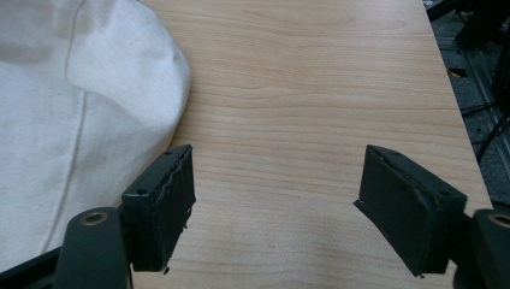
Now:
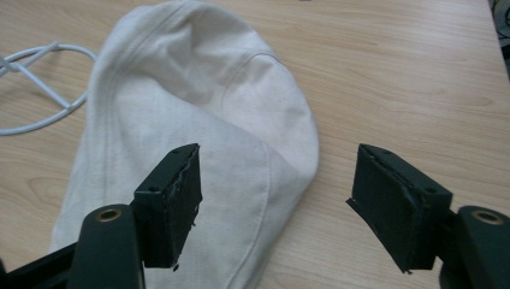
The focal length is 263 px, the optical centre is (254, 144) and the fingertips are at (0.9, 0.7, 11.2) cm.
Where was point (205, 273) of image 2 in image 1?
out of view
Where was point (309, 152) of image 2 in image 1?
[170, 101]
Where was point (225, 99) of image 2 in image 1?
[72, 56]
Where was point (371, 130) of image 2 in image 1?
[266, 71]
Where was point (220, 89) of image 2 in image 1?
[63, 44]
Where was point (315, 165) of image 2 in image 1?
[176, 116]
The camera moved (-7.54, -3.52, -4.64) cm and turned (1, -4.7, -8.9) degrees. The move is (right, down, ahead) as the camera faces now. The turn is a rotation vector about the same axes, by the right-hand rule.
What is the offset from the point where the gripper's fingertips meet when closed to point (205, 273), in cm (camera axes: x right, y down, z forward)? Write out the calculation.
In image 1: out of view, so can't triangulate
Depth by eye ≈ 14.8 cm
Right of the camera = (x − centre x) × depth / focal length = (205 − 254) × 14.8 / 263 = -2.8 cm
Down from the camera = (y − centre y) × depth / focal length = (273 − 144) × 14.8 / 263 = 7.3 cm
From the fingertips = (right, down, depth) − fingertips = (-2.8, 7.3, 14.8) − (0.9, 0.7, 11.2) = (-3.7, 6.6, 3.6) cm
Would the fingertips close on that exact spot? no
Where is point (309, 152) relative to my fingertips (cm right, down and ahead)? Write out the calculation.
In image 1: (170, 101)
Lens distortion: small
With the camera's turn undone = (170, 101) rotated by (-1, 4.7, 8.9) degrees = (200, 96)
Shift in x = 200 − 309 = -109 px
Pixels from centre = 200 − 254 = -54 px
Depth = (focal length × move right − pixels from centre × move ahead) / shift = (263 × (-7.54) − (-54) × (-4.64)) / (-109) = (-1983.02 − 250.56) / (-109) = -2233.58 / (-109) = 20.5 cm
Right of the camera = (x − centre x) × depth / focal length = (309 − 254) × 20.5 / 263 = 4.3 cm
Down from the camera = (y − centre y) × depth / focal length = (152 − 144) × 20.5 / 263 = 0.6 cm
From the fingertips = (right, down, depth) − fingertips = (4.3, 0.6, 20.5) − (0.9, 0.7, 11.2) = (3.4, -0.1, 9.3) cm
Would the fingertips close on that exact spot? no
